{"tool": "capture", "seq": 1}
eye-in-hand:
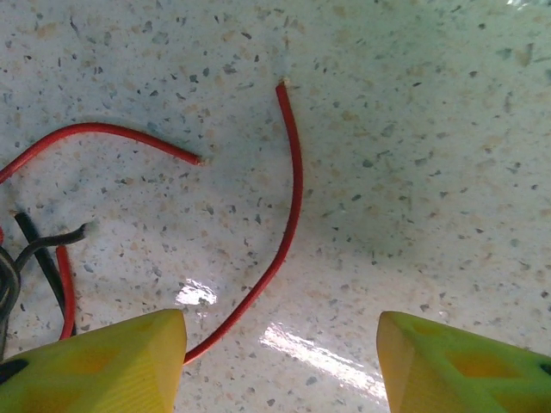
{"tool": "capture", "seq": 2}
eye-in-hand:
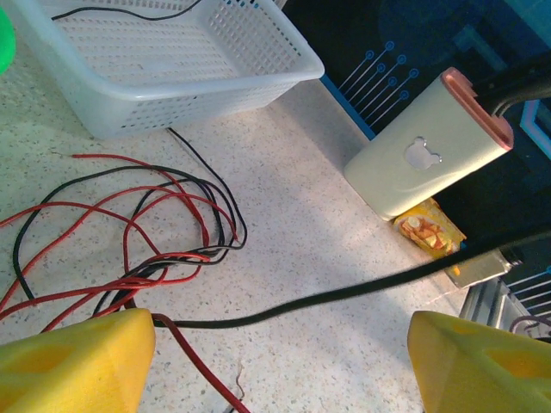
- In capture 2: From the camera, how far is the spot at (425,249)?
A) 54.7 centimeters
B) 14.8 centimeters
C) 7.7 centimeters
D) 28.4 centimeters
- A
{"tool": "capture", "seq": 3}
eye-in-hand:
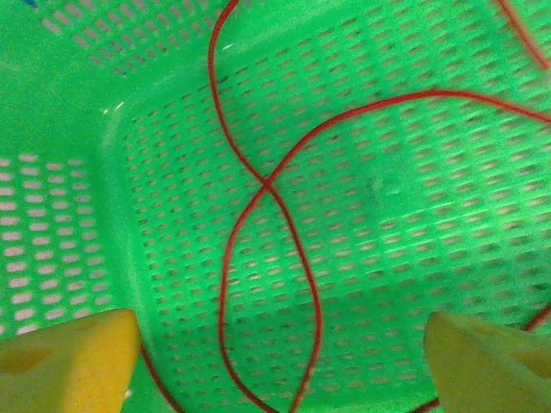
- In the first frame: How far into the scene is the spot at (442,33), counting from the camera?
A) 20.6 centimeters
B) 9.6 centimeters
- B
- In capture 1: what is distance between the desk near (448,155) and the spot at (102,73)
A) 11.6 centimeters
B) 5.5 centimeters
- A
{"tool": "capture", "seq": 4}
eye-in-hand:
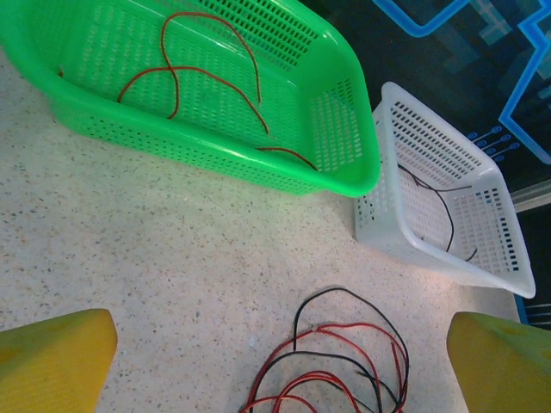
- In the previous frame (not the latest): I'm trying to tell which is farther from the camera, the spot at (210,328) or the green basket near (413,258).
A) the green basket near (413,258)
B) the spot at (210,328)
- B
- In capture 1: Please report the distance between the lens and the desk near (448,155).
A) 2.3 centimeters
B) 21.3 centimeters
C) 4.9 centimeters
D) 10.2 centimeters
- D
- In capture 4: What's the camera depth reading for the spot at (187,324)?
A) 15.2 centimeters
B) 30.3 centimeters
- B
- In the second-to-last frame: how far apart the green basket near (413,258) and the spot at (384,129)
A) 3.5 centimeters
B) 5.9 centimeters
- B
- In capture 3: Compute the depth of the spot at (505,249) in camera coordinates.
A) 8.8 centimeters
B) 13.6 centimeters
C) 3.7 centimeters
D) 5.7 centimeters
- B
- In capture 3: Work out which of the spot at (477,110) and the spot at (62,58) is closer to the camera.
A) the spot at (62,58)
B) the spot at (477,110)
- B
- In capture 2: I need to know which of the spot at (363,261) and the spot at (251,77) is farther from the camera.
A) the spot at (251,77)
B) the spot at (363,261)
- B
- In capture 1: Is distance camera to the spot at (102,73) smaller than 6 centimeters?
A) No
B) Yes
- A
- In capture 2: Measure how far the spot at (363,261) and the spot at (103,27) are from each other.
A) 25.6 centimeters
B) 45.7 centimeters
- B
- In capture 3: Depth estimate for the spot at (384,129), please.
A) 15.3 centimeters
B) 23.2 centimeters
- A
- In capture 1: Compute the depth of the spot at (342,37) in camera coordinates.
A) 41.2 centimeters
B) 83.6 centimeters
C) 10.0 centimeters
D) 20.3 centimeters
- C
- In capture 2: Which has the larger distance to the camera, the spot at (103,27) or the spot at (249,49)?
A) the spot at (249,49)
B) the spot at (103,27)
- A
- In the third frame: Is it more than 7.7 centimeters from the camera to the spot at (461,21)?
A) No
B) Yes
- B
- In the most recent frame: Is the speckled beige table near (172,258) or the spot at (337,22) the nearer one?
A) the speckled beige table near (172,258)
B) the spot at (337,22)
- A
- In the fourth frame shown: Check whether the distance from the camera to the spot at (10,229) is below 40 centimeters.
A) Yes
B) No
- A
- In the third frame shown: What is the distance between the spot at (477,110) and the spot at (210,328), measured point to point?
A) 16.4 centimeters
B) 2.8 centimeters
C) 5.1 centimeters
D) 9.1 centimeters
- A
